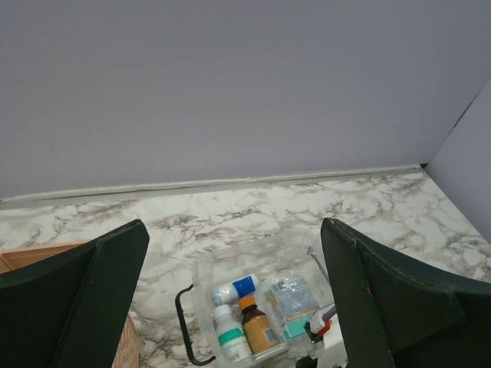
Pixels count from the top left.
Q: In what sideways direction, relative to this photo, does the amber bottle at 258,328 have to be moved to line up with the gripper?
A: left
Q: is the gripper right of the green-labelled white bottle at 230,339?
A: yes
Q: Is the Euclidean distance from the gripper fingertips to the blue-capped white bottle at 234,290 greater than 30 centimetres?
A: yes
